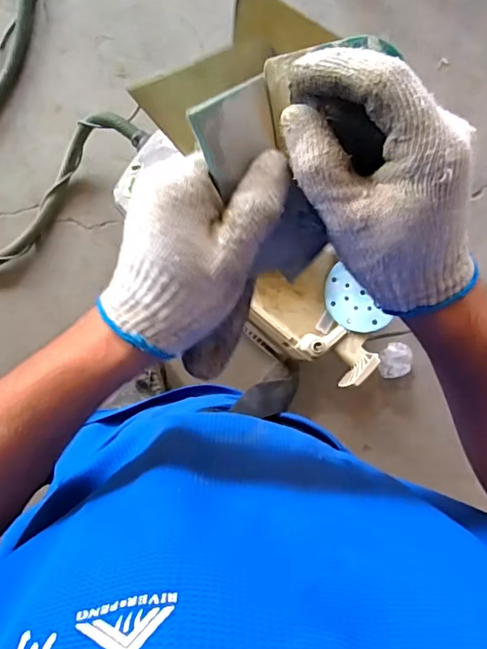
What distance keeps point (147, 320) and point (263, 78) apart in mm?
135

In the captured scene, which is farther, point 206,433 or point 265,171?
point 206,433

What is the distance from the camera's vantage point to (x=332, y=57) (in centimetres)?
21.7

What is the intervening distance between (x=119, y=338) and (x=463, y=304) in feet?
0.594

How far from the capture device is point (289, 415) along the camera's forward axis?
46.2 cm

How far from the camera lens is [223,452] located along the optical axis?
0.342 m

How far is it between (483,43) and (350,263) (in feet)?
5.378

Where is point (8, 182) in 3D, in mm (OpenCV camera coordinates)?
(-646, -391, 1358)

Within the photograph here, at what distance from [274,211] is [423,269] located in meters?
0.079

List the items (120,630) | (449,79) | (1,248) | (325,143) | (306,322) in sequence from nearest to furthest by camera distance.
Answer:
1. (120,630)
2. (325,143)
3. (306,322)
4. (1,248)
5. (449,79)

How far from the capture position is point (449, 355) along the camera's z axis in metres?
0.292

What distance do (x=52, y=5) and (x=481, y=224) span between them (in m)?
1.381

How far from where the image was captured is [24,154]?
53.16 inches

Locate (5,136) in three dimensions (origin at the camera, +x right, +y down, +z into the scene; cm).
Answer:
(-66.1, -52.2, 135.9)

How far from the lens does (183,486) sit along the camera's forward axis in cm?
27.6

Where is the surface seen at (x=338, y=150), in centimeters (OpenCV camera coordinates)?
(4.4, -8.2, 23.4)

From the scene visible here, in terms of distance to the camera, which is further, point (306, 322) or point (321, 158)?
point (306, 322)

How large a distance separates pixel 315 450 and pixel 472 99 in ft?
4.944

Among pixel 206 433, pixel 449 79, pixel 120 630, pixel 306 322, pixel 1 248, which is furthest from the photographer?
pixel 449 79

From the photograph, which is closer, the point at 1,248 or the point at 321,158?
the point at 321,158

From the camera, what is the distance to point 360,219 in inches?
9.48

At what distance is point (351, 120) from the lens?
246 mm

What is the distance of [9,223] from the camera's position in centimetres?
136.1
